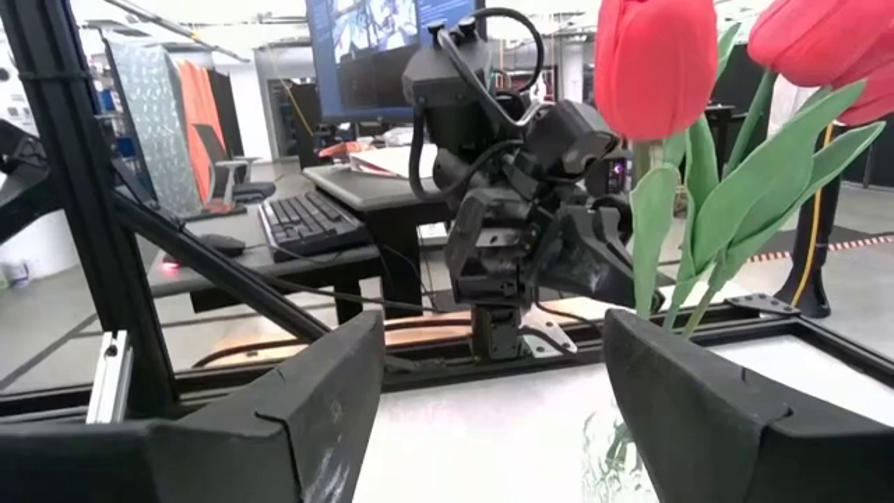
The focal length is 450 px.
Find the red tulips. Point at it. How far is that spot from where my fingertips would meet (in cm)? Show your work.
Where the fingertips would meet: at (496, 330), depth ≈ 10.9 cm
Red tulips: at (658, 62), depth ≈ 11.6 cm
Forward = object depth - fingertip depth = 11.6 - 10.9 = 0.7 cm
Right of the fingertips ≈ 4.3 cm
Down from the fingertips ≈ -6.8 cm
Total distance = √(forward² + right² + down²) = √(0.7² + 4.3² + (-6.8)²) = 8.1 cm
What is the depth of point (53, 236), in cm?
341.7
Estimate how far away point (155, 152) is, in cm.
348.4
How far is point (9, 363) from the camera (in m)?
2.254
